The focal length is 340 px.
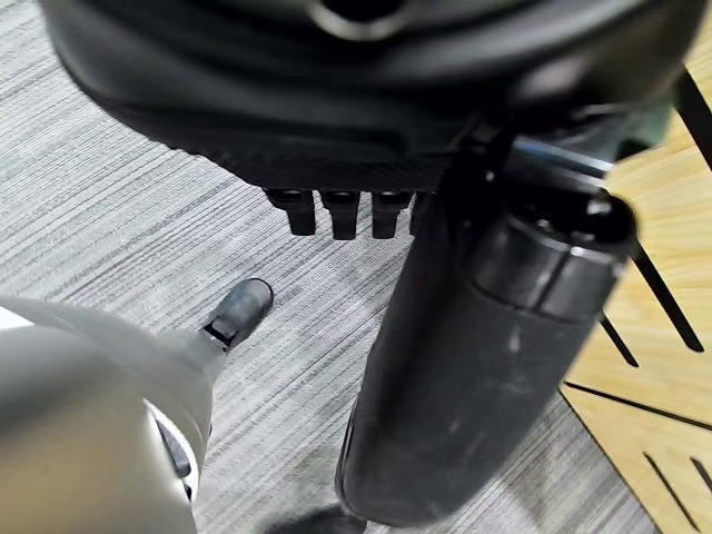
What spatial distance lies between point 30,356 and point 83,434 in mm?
34

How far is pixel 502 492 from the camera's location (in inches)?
25.54

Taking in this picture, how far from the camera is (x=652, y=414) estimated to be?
44.9 centimetres

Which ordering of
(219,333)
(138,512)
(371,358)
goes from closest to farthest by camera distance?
(371,358)
(138,512)
(219,333)

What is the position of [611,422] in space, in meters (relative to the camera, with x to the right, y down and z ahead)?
(0.388, 0.231, 0.552)

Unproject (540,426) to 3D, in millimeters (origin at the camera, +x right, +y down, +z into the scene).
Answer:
(331, 289, 671)

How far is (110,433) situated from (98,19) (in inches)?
4.89

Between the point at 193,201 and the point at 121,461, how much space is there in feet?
1.819

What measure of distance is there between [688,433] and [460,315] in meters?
0.546

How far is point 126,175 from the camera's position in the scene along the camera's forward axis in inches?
22.30

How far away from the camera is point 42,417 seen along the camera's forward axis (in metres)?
0.100

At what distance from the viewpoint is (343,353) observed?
616mm

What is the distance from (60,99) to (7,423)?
710mm

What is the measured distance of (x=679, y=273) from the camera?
28.4cm

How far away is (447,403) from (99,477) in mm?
113

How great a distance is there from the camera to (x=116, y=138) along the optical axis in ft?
1.862

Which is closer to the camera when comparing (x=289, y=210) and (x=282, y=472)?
(x=289, y=210)

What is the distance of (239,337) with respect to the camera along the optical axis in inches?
21.02

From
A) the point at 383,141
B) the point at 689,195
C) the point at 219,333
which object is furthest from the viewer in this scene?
the point at 219,333

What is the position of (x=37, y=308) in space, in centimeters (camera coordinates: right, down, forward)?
(-14.8, 1.3, 14.9)

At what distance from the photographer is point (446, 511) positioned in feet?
0.279

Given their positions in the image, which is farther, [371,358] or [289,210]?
[289,210]

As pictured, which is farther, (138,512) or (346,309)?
(346,309)
